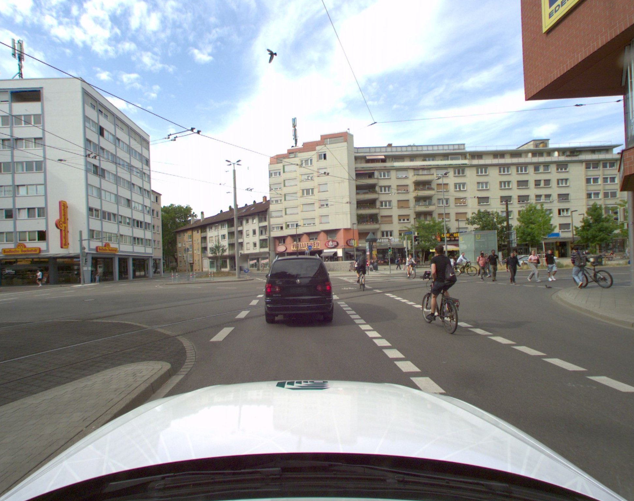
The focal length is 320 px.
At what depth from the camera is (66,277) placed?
142 feet

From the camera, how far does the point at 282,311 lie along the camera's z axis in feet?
23.2

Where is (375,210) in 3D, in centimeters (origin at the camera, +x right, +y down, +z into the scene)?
(1038, -718, 5860)

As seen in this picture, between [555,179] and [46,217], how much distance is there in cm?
8144

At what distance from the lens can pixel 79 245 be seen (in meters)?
34.8

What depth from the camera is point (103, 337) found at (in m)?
6.93

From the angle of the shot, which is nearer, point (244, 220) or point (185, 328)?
point (185, 328)

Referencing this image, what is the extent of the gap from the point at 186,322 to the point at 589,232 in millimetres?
57011

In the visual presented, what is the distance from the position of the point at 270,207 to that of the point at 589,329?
200 feet

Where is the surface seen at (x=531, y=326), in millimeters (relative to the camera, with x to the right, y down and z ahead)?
(4766, 1687, 7337)

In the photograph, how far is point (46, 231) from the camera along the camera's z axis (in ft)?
119

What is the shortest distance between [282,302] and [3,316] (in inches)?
443

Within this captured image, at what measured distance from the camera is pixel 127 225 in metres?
46.6

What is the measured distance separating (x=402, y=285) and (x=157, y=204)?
5391 cm

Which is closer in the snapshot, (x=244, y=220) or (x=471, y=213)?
(x=471, y=213)

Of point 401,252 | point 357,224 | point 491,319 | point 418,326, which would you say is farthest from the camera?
point 401,252

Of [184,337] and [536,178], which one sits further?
[536,178]

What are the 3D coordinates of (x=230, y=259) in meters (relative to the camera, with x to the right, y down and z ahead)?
(-21.49, 2.25, 76.50)

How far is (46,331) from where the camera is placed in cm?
782

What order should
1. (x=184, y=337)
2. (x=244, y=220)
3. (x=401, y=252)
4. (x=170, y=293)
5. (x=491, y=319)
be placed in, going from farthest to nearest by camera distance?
(x=244, y=220) > (x=401, y=252) > (x=170, y=293) > (x=491, y=319) > (x=184, y=337)

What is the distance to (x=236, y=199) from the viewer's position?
38.0 meters

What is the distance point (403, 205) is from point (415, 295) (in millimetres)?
49405

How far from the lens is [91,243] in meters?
37.6
